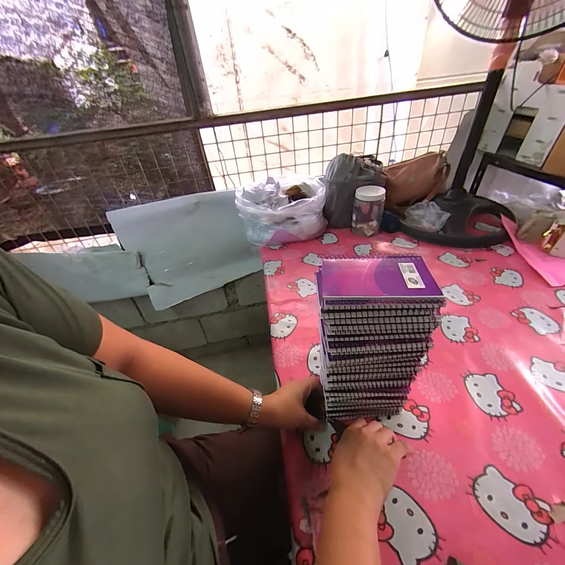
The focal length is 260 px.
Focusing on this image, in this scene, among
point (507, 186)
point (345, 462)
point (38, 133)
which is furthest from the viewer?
point (507, 186)

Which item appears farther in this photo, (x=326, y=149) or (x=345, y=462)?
(x=326, y=149)

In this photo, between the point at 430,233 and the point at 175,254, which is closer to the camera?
the point at 430,233

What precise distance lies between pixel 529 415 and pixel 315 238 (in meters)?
0.700

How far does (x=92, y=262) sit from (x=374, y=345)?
43.33 inches

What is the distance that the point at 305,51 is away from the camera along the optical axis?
1475 mm

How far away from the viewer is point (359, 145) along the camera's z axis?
994 millimetres

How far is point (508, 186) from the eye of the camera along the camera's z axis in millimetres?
1182

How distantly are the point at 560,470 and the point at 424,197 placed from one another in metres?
0.825

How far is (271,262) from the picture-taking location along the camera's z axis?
2.819 feet

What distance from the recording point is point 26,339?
197mm

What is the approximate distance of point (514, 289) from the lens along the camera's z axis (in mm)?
672

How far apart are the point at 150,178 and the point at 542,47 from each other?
1396 millimetres

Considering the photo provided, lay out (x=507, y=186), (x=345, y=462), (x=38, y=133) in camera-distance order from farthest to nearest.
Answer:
(x=507, y=186), (x=38, y=133), (x=345, y=462)

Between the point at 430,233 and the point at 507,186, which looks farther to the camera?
the point at 507,186

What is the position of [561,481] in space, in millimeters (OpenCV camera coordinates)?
(398, 285, 368)

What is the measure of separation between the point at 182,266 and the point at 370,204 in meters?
0.782

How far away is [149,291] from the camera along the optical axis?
109.2 centimetres

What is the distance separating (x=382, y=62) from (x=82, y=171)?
5.755 ft

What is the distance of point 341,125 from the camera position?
0.959 metres

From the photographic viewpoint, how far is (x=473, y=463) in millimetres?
395

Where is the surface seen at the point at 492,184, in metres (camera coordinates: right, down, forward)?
(0.979, -0.457, 1.198)

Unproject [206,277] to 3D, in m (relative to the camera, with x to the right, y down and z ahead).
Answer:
(-0.331, -0.022, 1.125)
